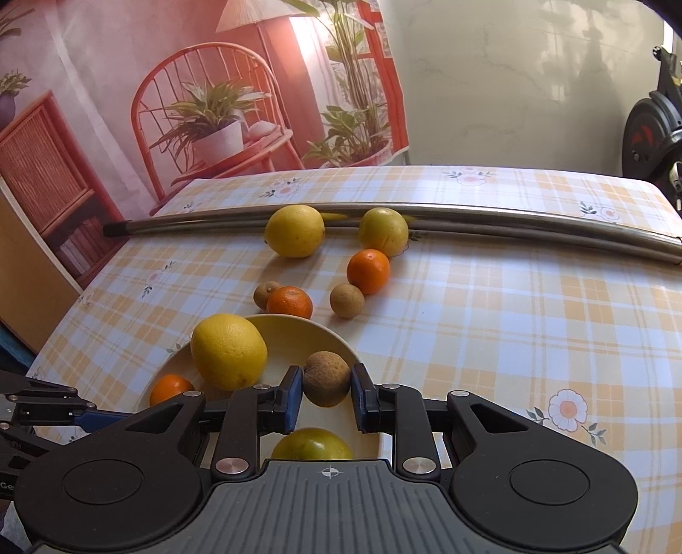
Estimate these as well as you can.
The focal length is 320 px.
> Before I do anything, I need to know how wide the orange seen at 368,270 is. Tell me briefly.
Looks like 1.4 inches.
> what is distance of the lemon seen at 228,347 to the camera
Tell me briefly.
It's roughly 8.0 inches from the lens.
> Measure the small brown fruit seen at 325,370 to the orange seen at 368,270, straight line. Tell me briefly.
Close to 5.3 inches.
